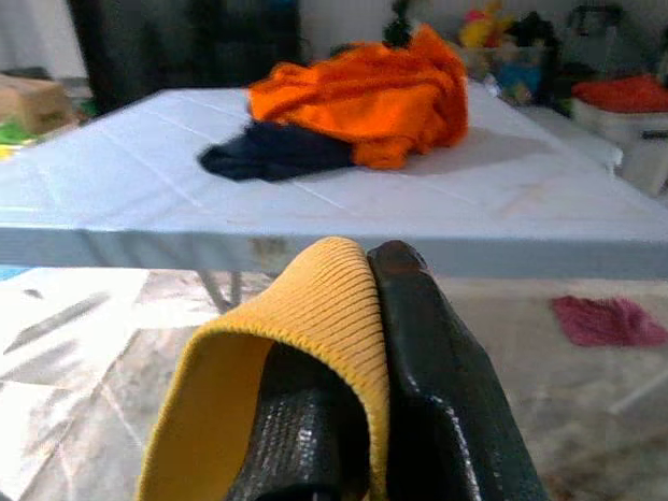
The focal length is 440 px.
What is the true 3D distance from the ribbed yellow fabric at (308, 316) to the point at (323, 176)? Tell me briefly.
About 16.4 inches apart.
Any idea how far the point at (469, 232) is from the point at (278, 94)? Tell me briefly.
roughly 12.8 inches
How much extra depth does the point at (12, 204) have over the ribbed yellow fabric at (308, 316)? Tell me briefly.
Something like 13.3 inches.
